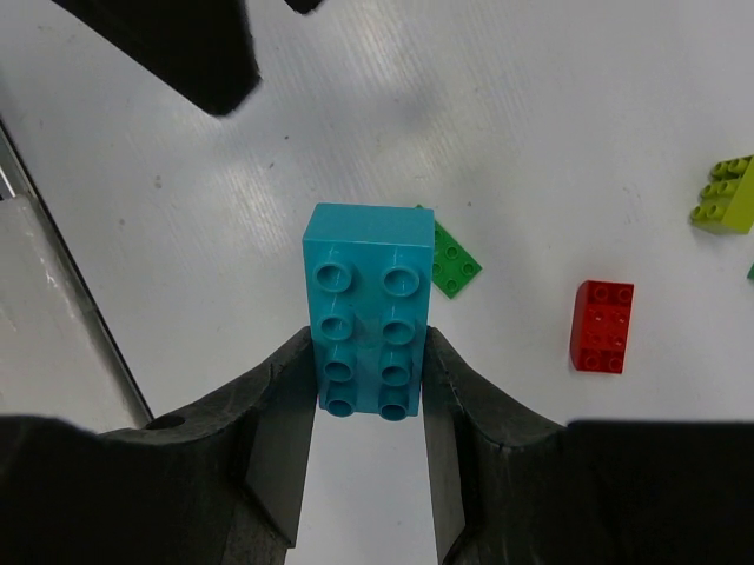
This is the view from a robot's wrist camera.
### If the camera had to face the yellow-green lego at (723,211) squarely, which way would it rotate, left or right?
Right

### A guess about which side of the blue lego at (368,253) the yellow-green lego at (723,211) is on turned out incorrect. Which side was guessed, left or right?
Left

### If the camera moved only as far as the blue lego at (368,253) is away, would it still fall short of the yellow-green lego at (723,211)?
Yes

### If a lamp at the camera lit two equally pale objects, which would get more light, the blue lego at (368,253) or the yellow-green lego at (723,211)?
The blue lego

